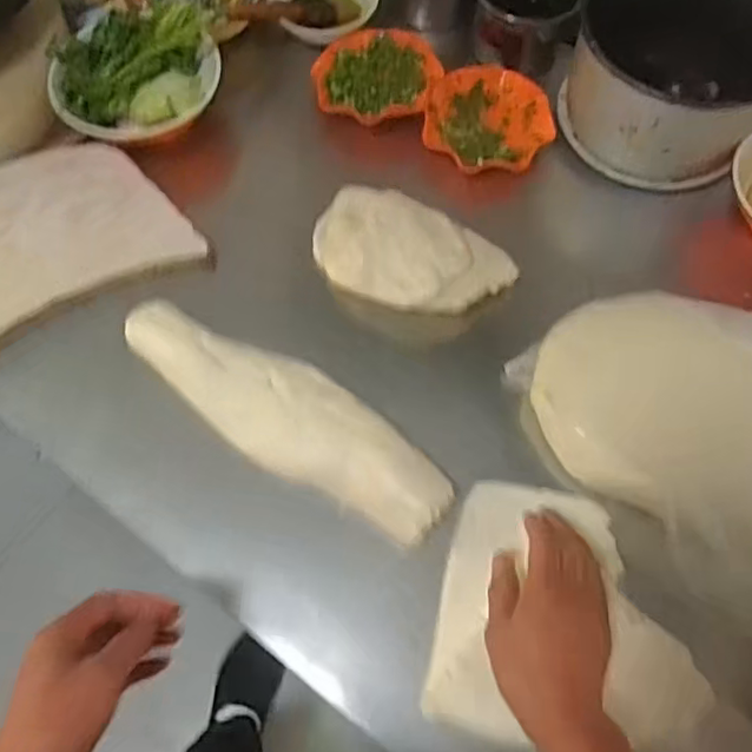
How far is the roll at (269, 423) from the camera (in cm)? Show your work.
Edge pixels: (136, 306), (434, 524)
Actual span ≈ 35.7 cm
Apparent span = √((434 - 136)² + (524 - 306)²) = 369 px
Focal length ≈ 710 px
Depth = focal length · actual span / apparent span = 710 · 35.7 / 369 = 68.7 cm
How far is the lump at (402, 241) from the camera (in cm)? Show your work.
Edge pixels: (333, 196), (510, 286)
Actual span ≈ 20.8 cm
Apparent span = √((510 - 333)² + (286 - 196)²) = 199 px
Depth = focal length · actual span / apparent span = 710 · 20.8 / 199 = 74.2 cm
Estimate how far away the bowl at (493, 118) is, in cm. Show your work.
Edge pixels: (421, 131), (556, 131)
Actual span ≈ 16.2 cm
Apparent span = 556 - 421 = 135 px
Depth = focal length · actual span / apparent span = 710 · 16.2 / 135 = 85.2 cm
